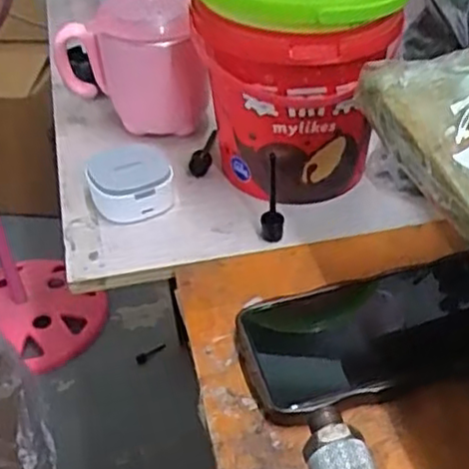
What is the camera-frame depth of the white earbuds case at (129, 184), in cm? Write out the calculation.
Edge pixels: (85, 177), (173, 177)
Real size across the view ≈ 6.0 cm
Size in pixels = 173 − 85 = 88 px
Focal length ≈ 700 px
Distance = focal length × real size ÷ size in pixels = 700 × 6.0 ÷ 88 = 47.7 cm
